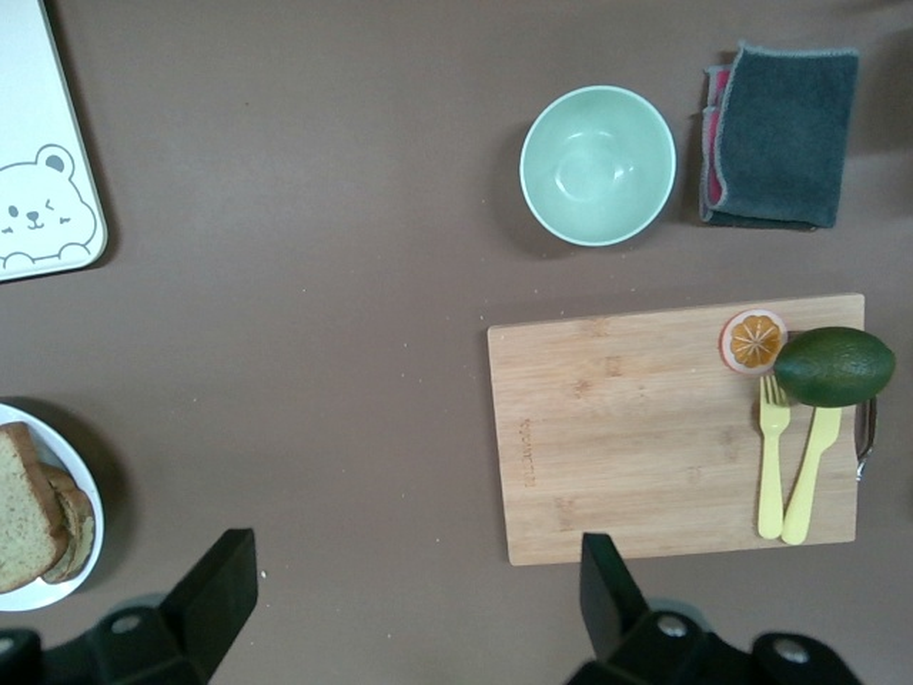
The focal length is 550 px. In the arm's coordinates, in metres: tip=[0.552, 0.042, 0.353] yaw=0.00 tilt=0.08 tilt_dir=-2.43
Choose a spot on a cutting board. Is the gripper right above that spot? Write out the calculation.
Cutting board: pixel (629, 435)
Where the gripper would land: (468, 344)
Gap right in the picture ≈ 0.148 m
Gap up in the picture ≈ -0.085 m
Picture right, in the arm's axes = (cos(yaw), sin(yaw)) = (cos(0.00), sin(0.00)) = (1.000, 0.000)
Picture up, in the arm's axes = (-sin(yaw), cos(yaw)) = (0.000, 1.000)
Move = gap right * picture right + gap up * picture up = 0.148 * (1.000, 0.000) + (-0.085) * (0.000, 1.000) = (0.148, -0.085) m
Goal = tip + move = (0.552, 0.042) + (0.148, -0.085) = (0.700, -0.043) m
Length of the move = sqrt(0.148^2 + (-0.085)^2) = 0.171 m
Lined up (within 0.02 m)? 0.171 >= 0.02, so no
